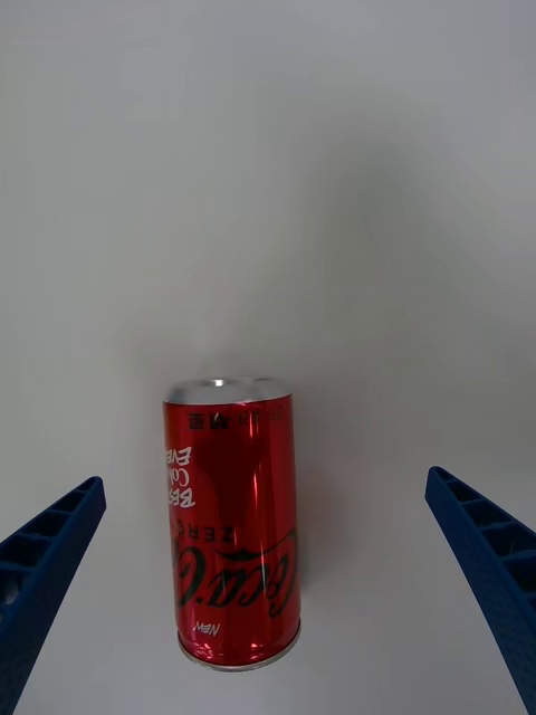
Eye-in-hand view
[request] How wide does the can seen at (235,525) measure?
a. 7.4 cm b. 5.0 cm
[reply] b. 5.0 cm
